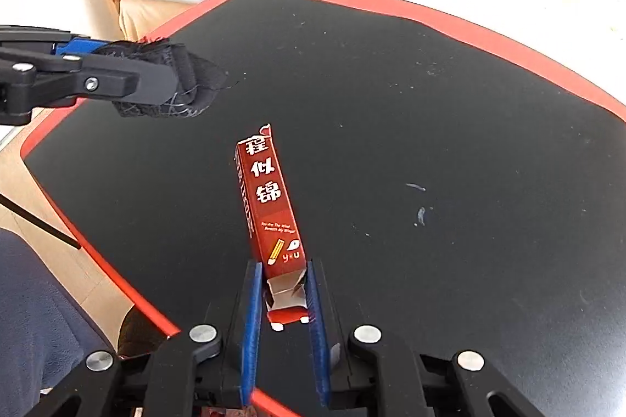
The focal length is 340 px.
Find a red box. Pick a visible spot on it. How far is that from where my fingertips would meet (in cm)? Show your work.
Where the fingertips would meet: at (284, 280), depth: about 12.9 cm
Red box: at (276, 241), depth: about 12.5 cm
Ahead = object depth - fingertip depth = 12.5 - 12.9 = -0.4 cm
Right of the fingertips: about -0.3 cm
Down from the fingertips: about -1.6 cm
Straight-line distance = sqrt(ahead^2 + right^2 + down^2) = sqrt((-0.4)^2 + (-0.3)^2 + (-1.6)^2) = 1.7 cm
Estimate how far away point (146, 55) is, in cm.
14.3
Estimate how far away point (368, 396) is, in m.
0.065
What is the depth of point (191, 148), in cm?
29.0
